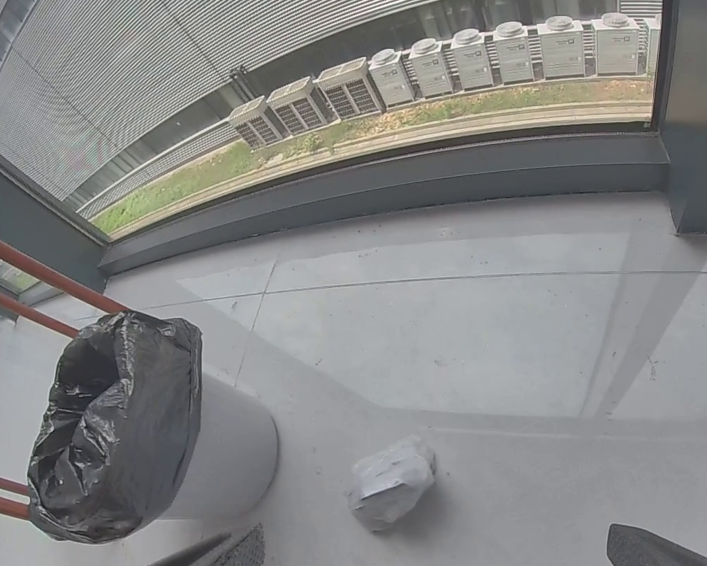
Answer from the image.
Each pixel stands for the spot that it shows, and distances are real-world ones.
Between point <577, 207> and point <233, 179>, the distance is 665 millimeters.
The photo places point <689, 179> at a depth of 302 millimeters.
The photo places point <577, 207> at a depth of 445 millimeters.
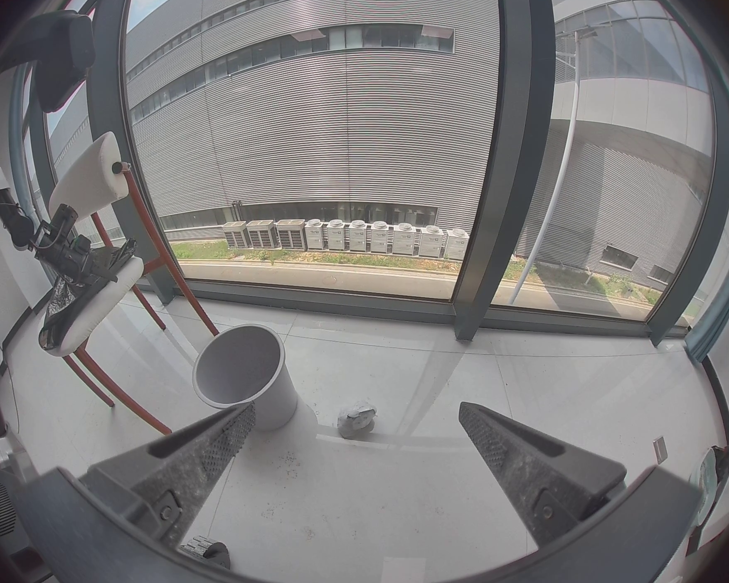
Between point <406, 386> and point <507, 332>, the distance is 506 millimeters.
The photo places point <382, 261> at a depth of 794 millimeters.
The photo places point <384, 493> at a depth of 390 millimeters.
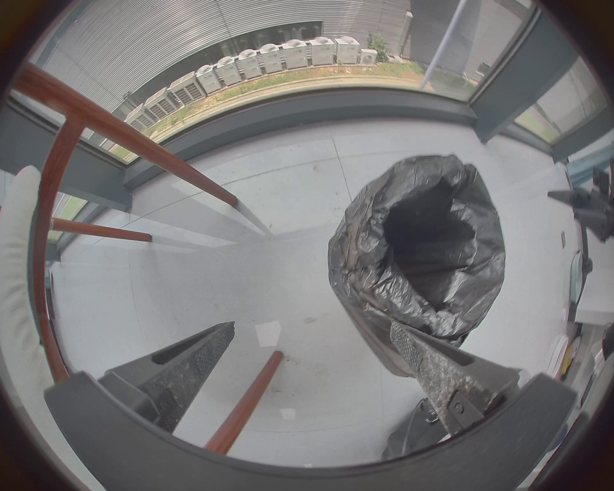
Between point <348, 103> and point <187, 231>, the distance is 601 millimeters.
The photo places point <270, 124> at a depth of 408 millimeters.
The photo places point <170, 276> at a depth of 415 millimeters.
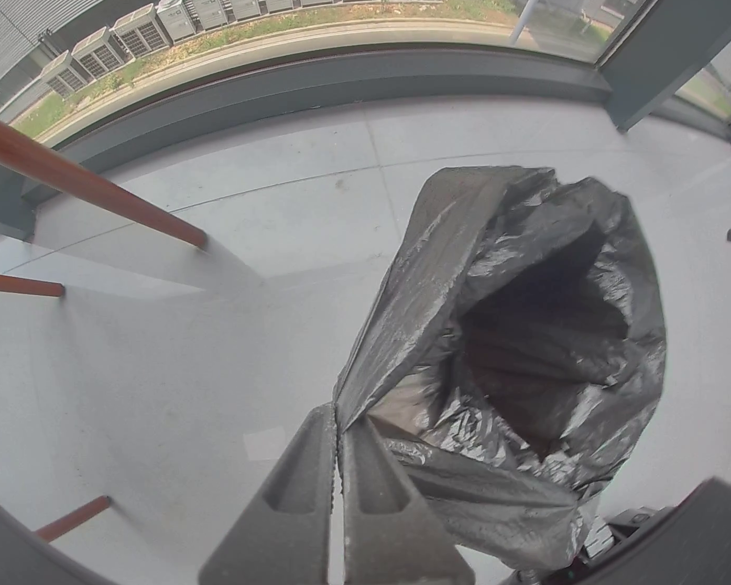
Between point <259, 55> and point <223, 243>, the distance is 340 millimeters.
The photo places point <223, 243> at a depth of 376 millimeters.
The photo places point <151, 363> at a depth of 348 millimeters.
